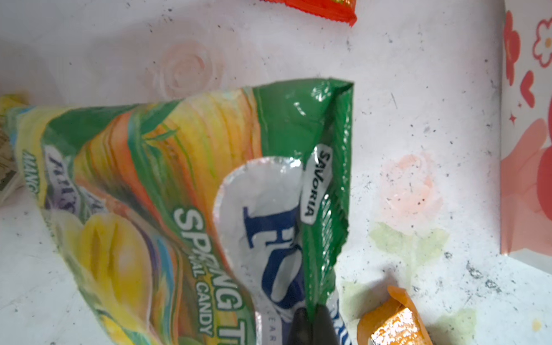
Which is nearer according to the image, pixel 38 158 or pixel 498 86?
pixel 38 158

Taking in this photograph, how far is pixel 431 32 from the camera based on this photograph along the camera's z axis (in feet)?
0.547

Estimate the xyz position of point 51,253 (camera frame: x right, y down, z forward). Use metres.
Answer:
(-0.125, 0.043, 0.180)

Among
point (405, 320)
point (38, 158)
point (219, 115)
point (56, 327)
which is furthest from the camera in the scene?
point (56, 327)

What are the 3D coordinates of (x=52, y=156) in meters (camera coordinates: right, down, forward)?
(-0.079, -0.006, 0.113)

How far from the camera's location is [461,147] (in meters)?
0.170

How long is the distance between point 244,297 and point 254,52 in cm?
12.9

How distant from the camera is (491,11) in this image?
165 mm

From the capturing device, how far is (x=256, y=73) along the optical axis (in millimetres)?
171

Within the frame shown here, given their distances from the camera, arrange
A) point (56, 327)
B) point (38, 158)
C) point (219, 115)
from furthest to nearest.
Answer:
point (56, 327) → point (38, 158) → point (219, 115)

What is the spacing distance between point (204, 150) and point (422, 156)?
0.142 m

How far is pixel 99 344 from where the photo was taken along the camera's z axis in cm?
18.2

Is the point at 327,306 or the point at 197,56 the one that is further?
the point at 197,56

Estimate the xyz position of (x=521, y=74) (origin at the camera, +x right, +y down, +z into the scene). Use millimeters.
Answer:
(128, -48, 129)

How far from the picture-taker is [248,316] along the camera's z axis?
0.314ft

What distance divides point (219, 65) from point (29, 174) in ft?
0.324

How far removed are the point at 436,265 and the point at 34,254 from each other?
241 mm

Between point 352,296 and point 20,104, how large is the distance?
217 millimetres

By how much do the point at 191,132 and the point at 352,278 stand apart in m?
0.136

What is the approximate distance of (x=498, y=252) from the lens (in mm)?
174

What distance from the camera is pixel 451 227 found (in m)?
0.173

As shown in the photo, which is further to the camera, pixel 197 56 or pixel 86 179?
pixel 197 56

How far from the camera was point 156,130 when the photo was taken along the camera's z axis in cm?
9.4
